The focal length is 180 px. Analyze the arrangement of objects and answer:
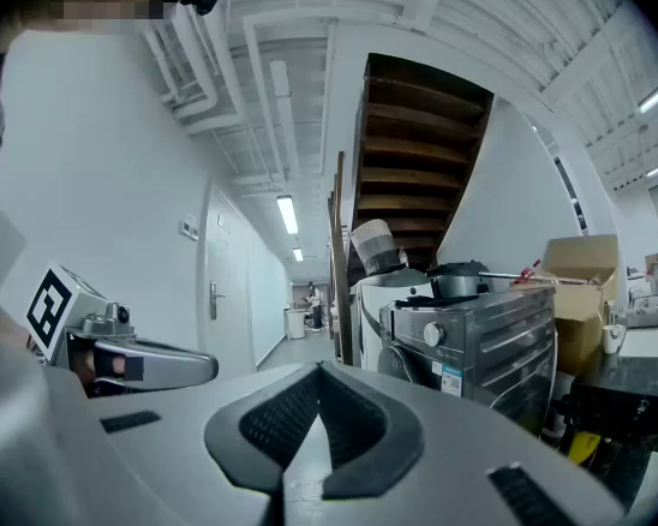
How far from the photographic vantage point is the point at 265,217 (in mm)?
3289

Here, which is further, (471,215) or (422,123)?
(471,215)

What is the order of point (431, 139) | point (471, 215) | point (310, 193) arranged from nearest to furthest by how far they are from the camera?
point (431, 139), point (471, 215), point (310, 193)

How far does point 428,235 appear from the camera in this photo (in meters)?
2.241

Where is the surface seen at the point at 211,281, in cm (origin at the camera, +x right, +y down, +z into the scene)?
(-105.5, 15.8, 145.4)

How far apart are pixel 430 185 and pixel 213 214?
2153mm

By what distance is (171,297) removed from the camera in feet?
3.048

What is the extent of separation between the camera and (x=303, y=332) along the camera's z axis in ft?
14.890

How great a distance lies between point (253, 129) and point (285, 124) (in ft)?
1.327

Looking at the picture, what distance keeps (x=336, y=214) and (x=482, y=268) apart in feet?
5.621

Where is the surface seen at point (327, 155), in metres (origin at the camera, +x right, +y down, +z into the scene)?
(-0.015, -1.146, 1.791)

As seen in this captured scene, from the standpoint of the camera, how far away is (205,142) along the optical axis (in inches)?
51.68

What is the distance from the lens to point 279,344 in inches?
150.48

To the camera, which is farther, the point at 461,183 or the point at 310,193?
the point at 310,193

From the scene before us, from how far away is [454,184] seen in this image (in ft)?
5.409

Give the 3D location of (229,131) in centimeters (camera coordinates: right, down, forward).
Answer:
(-95.3, -130.3, 143.5)

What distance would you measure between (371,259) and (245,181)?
67.19 inches

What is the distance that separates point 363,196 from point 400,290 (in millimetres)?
1035

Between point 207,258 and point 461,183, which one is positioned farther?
point 461,183

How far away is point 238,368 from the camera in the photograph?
170.1 cm

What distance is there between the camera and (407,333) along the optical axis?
1.939 feet

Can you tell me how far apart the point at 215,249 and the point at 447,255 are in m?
2.646

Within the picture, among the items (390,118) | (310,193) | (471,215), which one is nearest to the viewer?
(390,118)
